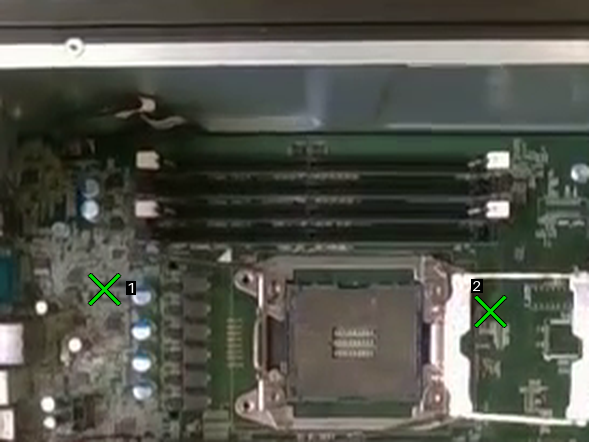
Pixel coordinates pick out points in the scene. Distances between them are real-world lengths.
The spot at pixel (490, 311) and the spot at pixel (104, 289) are 16.9 cm apart.
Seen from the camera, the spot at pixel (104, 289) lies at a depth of 37.4 cm.
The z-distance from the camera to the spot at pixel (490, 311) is 37.0 cm.
